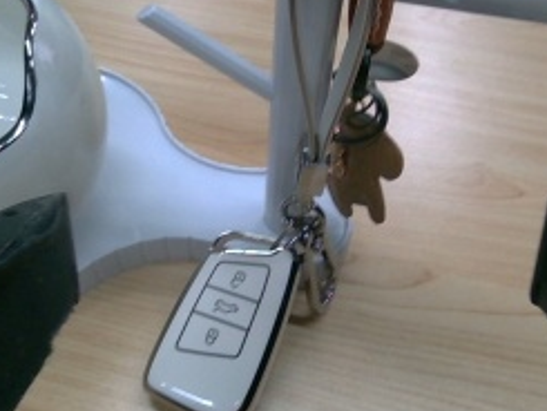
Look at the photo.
Need depth of the white post at (x=291, y=85) from the camera. (Unit: millimetres)
154 millimetres
Need depth of the white key fob at (x=224, y=329) from the camera. (Unit: millimetres)
170 millimetres
Need depth of the point at (x=210, y=193) from the camera. (Unit: millimetres)
224 millimetres
Need depth of the point at (x=213, y=284) from the camera. (Unit: millimetres)
177 millimetres
Need depth of the point at (x=74, y=398) from the camera. (Unit: millimetres)
177 millimetres
Need depth of the brown figure charm at (x=367, y=170) from the camera. (Unit: millimetres)
177 millimetres
